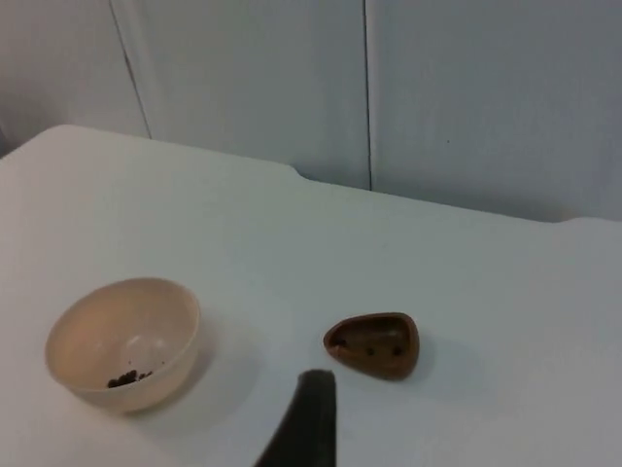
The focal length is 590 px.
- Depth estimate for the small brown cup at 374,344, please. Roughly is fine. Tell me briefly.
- That's 59 cm.
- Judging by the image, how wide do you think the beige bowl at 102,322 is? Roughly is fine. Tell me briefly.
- Close to 14 cm.
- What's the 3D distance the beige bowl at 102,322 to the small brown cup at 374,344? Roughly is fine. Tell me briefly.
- Around 28 cm, point to point.
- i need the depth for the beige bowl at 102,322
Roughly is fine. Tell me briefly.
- 62 cm from the camera.
